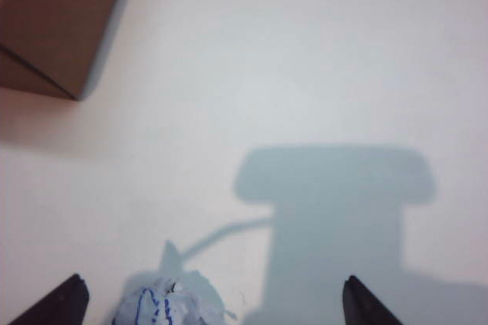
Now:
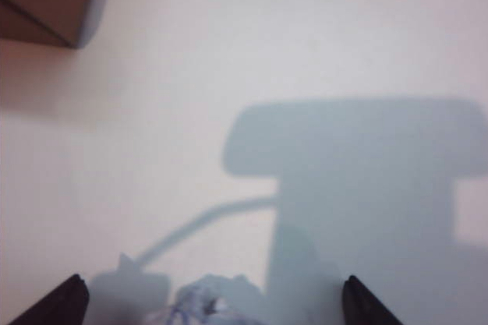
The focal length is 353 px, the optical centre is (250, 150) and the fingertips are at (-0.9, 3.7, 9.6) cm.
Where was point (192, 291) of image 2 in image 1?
[160, 280]
